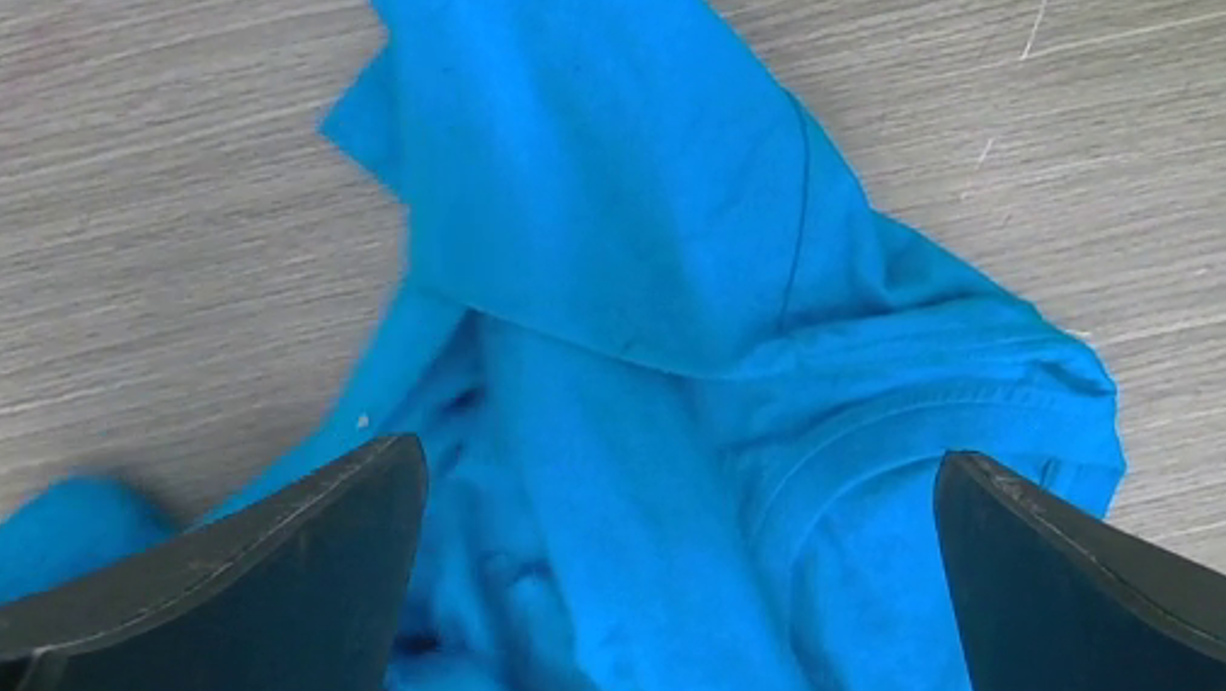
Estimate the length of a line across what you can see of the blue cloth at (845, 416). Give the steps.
Actual span ≈ 21.9 cm
Endpoints: (368, 351), (1119, 454)
Apparent span = √((1119 - 368)² + (454 - 351)²) = 758 px
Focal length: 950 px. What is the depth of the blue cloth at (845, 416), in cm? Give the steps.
Distance from the camera = focal length · actual span / apparent span = 950 · 21.9 / 758 = 27.4 cm
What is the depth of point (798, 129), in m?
0.27
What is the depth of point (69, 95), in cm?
27.5
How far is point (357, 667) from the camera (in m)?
0.12
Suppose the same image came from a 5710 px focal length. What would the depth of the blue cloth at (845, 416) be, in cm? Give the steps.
Distance from the camera = focal length · actual span / apparent span = 5710 · 21.9 / 758 = 165.0 cm
